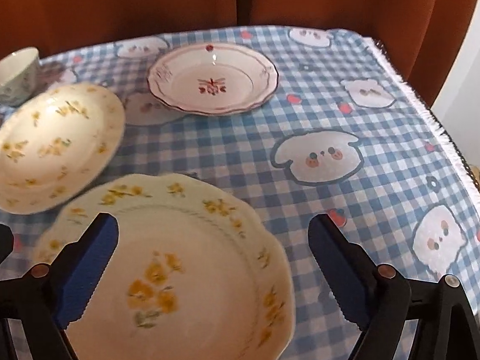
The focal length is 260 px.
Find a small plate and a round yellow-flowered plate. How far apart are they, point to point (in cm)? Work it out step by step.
Small plate: at (201, 78), depth: about 37.7 cm
Round yellow-flowered plate: at (49, 150), depth: about 28.8 cm
Offset across the image: about 22.2 cm
Depth offset = 37.7 - 28.8 = 8.9 cm
Total distance = sqrt(offset across the image^2 + depth offset^2) = sqrt(22.2^2 + 8.9^2) = 23.9 cm
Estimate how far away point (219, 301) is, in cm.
18.1
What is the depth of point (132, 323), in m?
0.168
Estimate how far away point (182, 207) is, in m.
0.225
